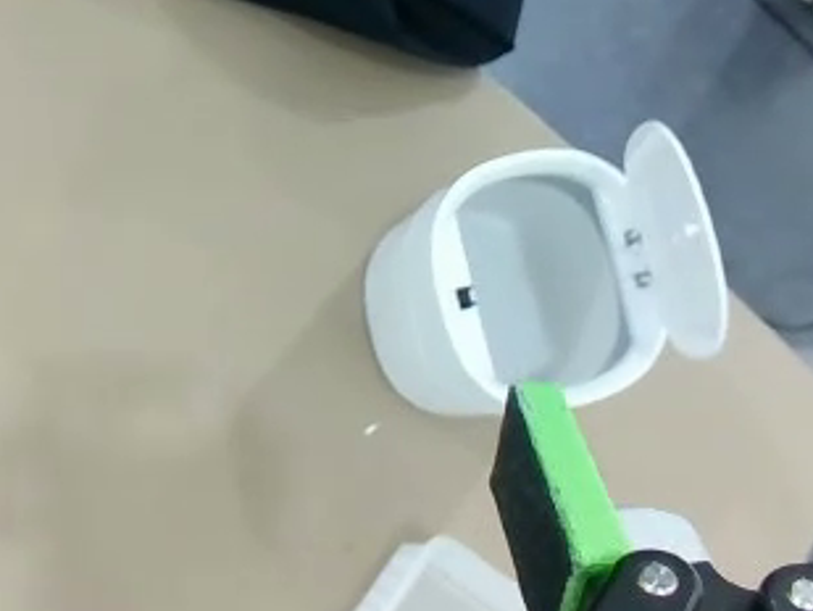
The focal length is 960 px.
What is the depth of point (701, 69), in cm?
179.1
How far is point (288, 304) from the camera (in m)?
0.585
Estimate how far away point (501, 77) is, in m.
1.688
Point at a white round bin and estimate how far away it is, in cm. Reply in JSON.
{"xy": [556, 267], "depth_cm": 58.8}
